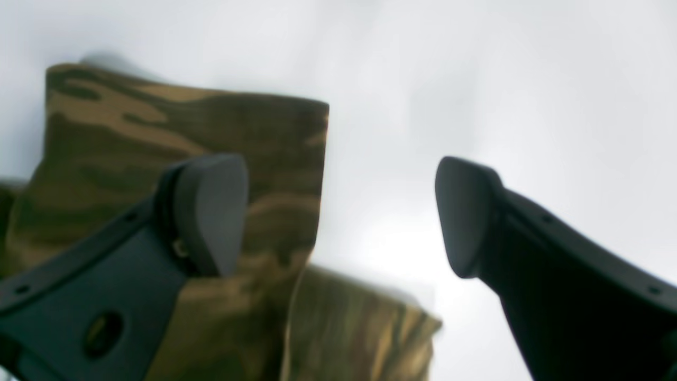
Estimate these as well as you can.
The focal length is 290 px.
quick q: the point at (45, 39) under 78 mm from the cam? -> no
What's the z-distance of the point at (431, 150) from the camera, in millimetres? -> 210 mm
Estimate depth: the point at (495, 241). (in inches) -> 2.8 in
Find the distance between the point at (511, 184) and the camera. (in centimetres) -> 22.4 cm
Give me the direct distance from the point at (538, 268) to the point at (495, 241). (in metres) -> 0.012 m
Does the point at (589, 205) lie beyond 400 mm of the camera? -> no
